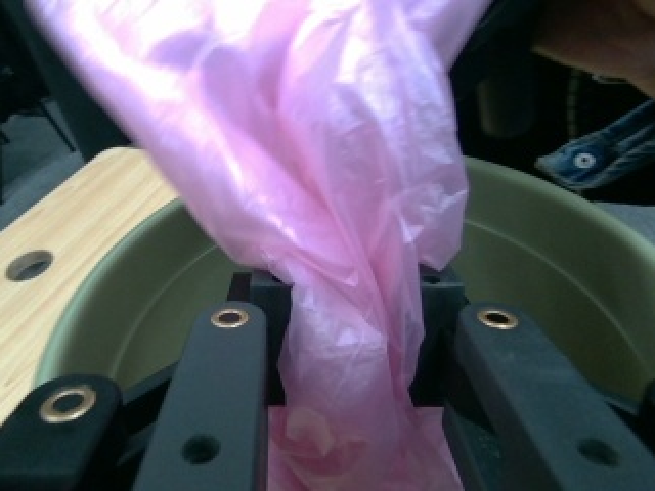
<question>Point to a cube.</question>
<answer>I'd need a view that shows the cube, and this one doesn't.</answer>
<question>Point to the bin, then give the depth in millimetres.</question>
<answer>x=584, y=236, 185mm</answer>
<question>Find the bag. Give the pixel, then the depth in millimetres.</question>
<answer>x=308, y=131, 86mm</answer>
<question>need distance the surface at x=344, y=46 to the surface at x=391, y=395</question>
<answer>70mm.</answer>
